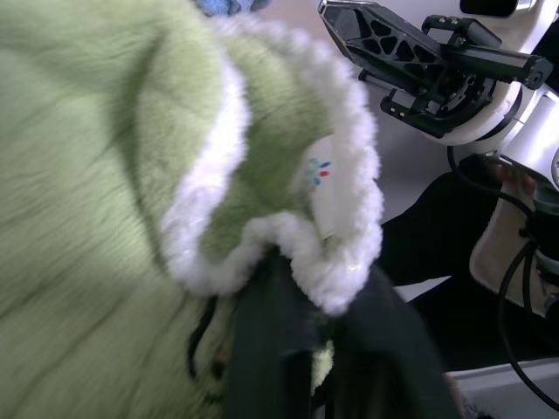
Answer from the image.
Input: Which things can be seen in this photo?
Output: In view are a green fuzzy fabric with a fluffy white edge, a pale tag, dark gripper fingers, another black and white robot arm, and black cables.
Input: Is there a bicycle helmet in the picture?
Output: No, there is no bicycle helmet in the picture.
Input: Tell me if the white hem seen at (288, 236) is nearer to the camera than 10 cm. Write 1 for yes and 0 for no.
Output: 1
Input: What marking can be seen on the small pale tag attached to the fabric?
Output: The tag has a small design of red and blue marks on it.
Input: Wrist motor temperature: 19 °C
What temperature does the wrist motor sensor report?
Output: The wrist motor sensor reports 19 °C.
